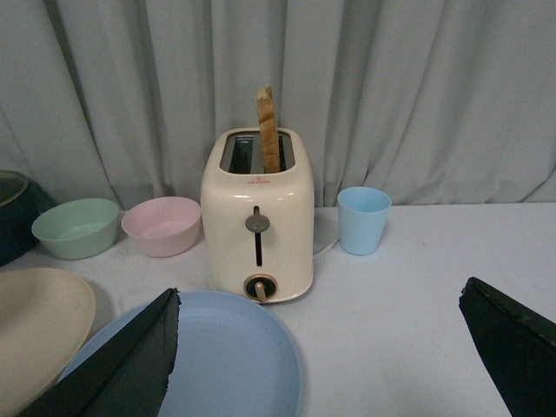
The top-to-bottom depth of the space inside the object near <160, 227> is 4.2 cm.
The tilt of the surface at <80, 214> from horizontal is 70°.
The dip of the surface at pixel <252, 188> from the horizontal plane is 11°.
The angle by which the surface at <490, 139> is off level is 86°.
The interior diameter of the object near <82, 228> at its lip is 10.9 cm.
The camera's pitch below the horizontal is 32°.
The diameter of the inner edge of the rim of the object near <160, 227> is 11.0 cm.
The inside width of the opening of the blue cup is 7.3 cm.
